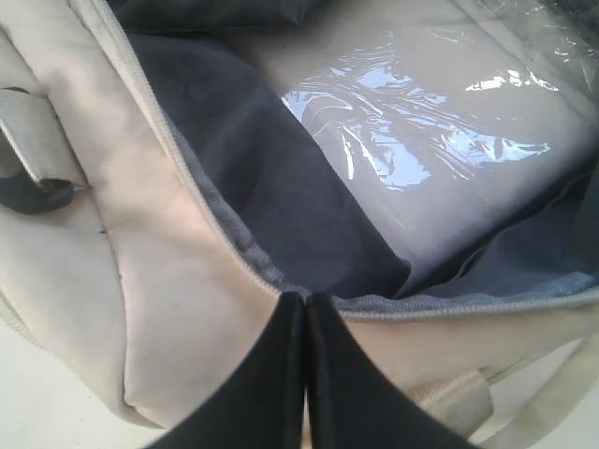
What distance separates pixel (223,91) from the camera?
Pixel (223,91) sits 0.225 m from the camera.
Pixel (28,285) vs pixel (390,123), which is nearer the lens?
Measured from the camera, the closer of pixel (28,285) and pixel (390,123) is pixel (28,285).
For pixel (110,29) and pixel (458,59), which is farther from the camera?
Of the two, pixel (110,29) and pixel (458,59), the farther is pixel (458,59).
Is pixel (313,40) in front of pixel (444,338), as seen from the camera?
no
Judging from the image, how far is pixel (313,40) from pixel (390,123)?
Pixel (313,40) and pixel (390,123) sit about 0.077 m from each other.
